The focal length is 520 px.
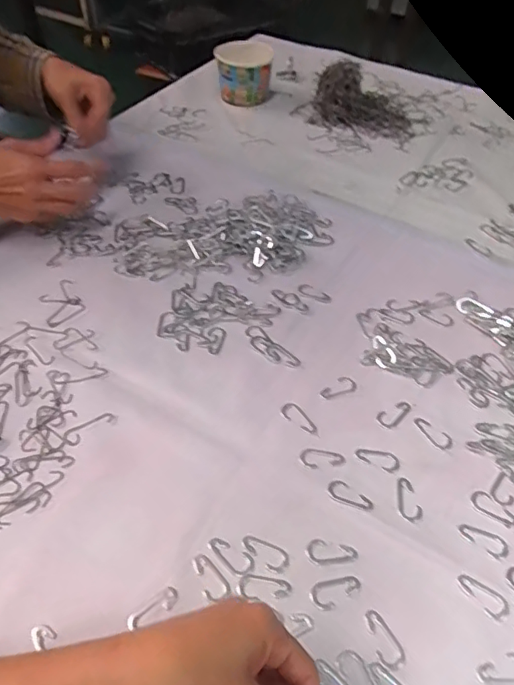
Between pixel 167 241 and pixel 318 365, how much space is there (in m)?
0.24

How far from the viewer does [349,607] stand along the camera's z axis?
36.8cm

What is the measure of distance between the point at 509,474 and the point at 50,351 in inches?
16.88

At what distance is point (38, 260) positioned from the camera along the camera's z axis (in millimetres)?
588

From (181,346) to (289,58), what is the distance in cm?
64.8

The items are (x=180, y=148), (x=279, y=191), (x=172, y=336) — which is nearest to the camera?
(x=172, y=336)

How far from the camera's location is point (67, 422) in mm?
456

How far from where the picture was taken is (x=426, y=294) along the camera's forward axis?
574 millimetres

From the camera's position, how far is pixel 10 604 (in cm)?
36.3

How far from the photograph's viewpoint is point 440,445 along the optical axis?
456 mm

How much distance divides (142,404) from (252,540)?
0.518 feet

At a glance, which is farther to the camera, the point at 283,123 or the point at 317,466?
the point at 283,123

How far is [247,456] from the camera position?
443 millimetres

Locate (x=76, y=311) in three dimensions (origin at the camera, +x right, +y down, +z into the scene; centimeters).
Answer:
(-18.8, -3.3, 54.7)

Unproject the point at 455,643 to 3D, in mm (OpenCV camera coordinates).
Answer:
(134, 204, 355)

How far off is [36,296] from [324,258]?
319 mm

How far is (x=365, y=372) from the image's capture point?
50.3 centimetres

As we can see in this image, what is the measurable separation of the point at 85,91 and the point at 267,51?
32.9 cm

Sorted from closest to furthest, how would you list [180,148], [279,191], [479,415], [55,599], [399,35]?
[55,599] → [479,415] → [279,191] → [180,148] → [399,35]

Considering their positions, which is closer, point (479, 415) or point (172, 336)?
point (479, 415)

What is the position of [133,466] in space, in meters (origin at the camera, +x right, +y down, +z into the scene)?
(-0.102, 0.102, 0.431)

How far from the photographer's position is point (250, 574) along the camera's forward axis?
0.38 m

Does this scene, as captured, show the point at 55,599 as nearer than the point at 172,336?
Yes
